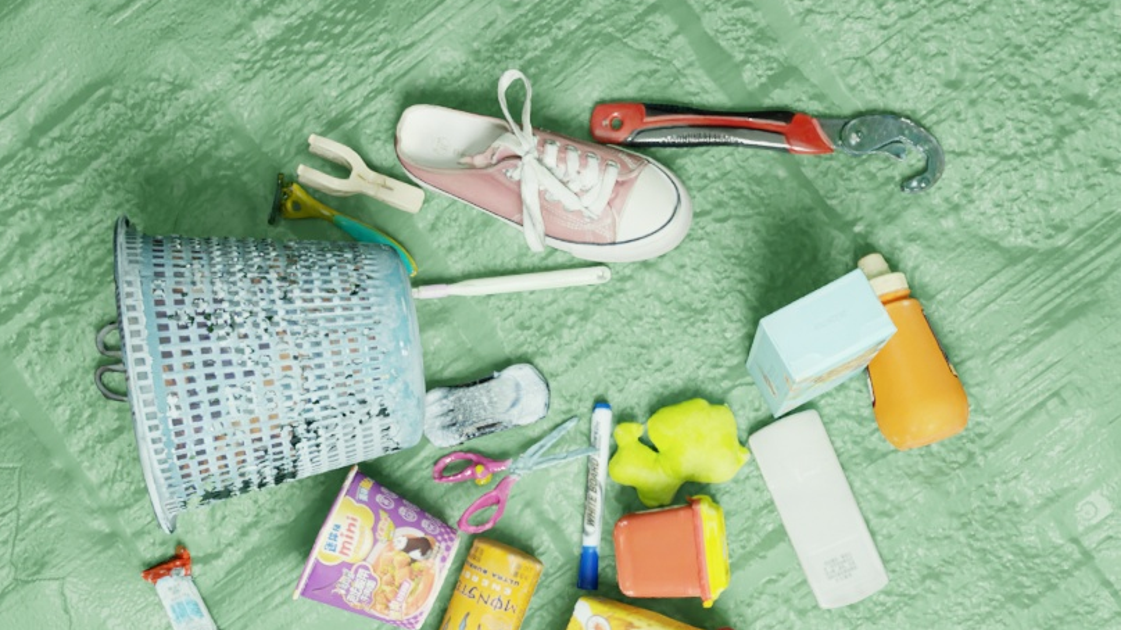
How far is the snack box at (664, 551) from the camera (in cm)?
95.3
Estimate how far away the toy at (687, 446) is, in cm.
97.9
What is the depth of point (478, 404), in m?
0.978
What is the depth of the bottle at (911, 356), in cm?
95.6
